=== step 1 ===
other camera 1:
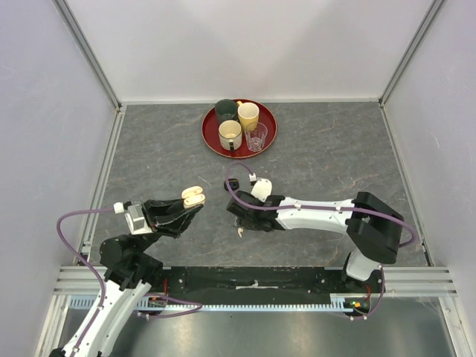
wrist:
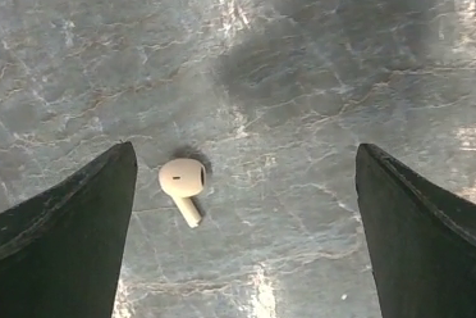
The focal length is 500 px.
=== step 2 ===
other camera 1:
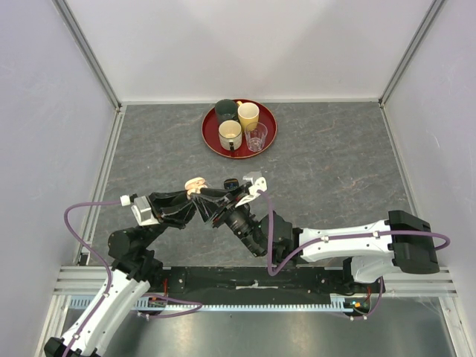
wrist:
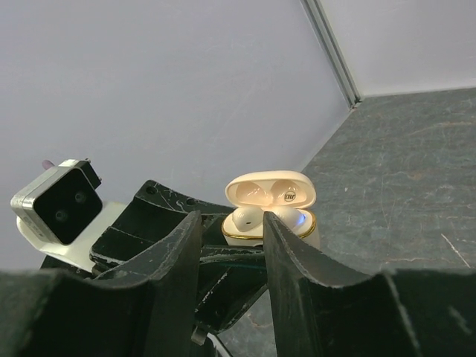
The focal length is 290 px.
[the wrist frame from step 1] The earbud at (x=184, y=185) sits 5.4cm from the gripper's fingertips.
